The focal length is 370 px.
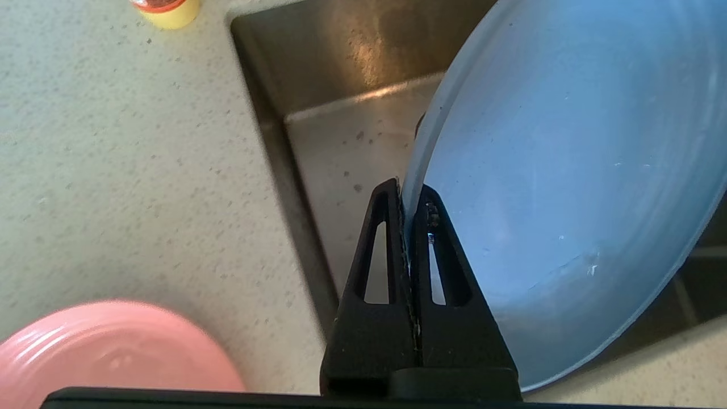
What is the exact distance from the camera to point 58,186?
0.288 meters

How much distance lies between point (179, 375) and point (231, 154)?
0.172 m

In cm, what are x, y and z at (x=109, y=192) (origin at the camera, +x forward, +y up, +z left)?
(28.9, 1.4, 20.3)

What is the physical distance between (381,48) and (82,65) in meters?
0.320

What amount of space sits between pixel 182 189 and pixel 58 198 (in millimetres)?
96

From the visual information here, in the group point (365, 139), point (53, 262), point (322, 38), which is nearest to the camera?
point (53, 262)

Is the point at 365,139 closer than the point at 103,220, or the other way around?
the point at 103,220

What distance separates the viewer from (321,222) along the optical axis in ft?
1.675

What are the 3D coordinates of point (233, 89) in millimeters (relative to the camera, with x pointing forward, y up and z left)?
(315, 103, 113)

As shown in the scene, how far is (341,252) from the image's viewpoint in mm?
506

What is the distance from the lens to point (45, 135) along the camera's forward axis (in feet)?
0.972

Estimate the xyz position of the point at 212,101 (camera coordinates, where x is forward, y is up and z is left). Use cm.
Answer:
(31.1, 9.2, 13.0)

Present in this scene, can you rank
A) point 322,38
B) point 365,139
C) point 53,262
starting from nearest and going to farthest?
point 53,262, point 322,38, point 365,139

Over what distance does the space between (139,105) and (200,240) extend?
0.128 metres

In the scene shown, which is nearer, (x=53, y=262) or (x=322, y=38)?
(x=53, y=262)

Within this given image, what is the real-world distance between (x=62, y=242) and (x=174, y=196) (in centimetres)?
8.9

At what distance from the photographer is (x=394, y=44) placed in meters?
0.475

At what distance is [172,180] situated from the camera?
295 mm

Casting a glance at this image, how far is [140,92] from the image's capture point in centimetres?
30.8

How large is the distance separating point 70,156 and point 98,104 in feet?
0.159

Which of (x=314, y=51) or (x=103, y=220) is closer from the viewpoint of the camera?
(x=103, y=220)

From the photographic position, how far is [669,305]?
320mm

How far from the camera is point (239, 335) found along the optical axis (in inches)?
10.77
